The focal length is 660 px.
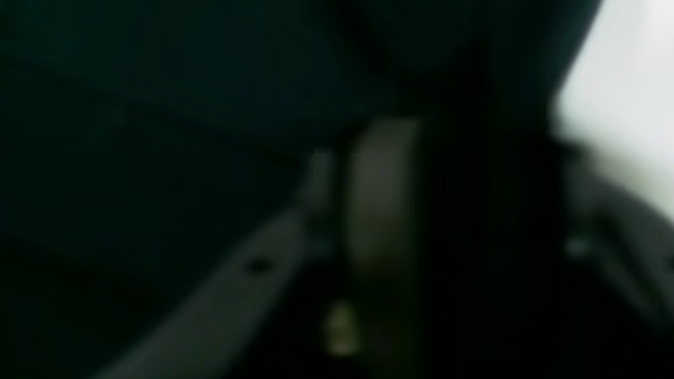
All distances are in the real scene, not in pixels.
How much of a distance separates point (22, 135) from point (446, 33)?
0.367 ft

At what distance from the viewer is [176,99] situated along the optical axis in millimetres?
162

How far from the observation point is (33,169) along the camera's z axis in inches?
7.03

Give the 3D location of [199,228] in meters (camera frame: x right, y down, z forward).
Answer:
(-0.029, 0.009, 0.157)

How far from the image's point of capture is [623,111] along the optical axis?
0.113m

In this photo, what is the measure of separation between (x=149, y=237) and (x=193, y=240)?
12 millimetres

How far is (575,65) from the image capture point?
112mm

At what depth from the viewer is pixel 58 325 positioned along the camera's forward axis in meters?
0.173

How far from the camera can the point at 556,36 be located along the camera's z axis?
0.368ft

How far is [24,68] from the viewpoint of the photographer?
18.4 cm

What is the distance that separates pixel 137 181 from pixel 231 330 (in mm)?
97

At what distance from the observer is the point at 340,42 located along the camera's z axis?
0.140 metres

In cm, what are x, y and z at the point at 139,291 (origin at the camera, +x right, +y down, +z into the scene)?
(-4.4, 2.4, 16.3)

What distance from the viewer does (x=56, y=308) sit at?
0.568ft

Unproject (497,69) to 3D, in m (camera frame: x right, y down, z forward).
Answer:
(0.029, -0.022, 0.118)
